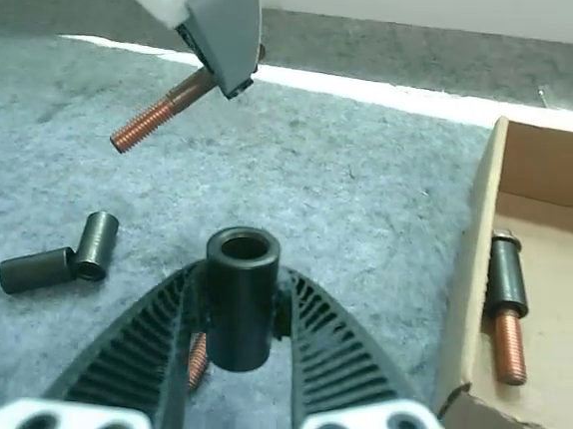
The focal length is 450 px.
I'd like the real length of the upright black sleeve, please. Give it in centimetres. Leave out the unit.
4.0

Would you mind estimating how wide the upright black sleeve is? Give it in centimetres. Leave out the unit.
1.8

